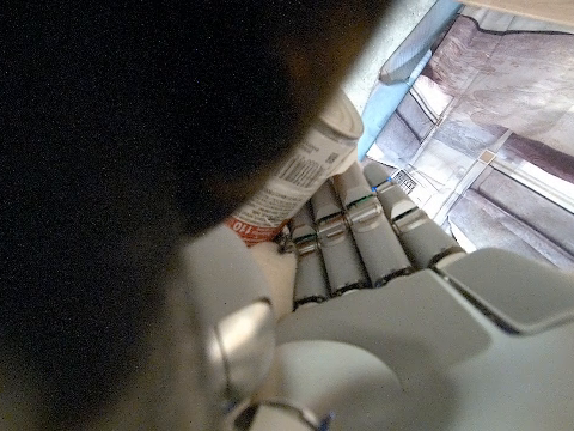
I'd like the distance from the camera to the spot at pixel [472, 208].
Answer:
53 centimetres
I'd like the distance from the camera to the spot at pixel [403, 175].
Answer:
72 centimetres
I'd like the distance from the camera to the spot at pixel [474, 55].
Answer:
62 centimetres
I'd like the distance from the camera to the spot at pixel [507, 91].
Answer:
53 centimetres
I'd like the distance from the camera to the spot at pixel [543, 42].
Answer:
49 centimetres
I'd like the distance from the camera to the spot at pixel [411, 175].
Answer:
69 centimetres
